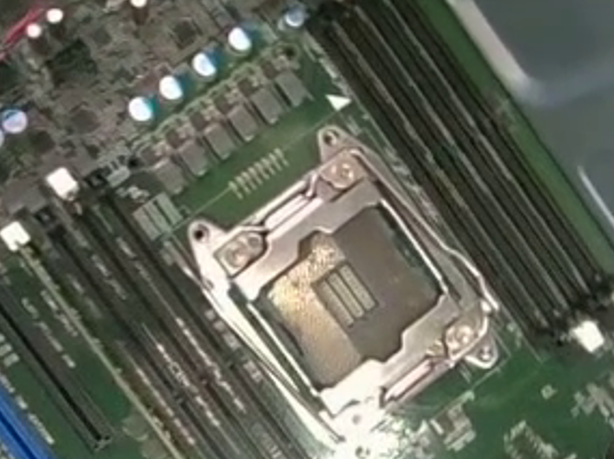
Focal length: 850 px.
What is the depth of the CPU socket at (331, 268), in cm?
29.4
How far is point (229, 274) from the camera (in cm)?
28.7
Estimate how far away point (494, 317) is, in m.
0.303
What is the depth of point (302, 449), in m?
0.290
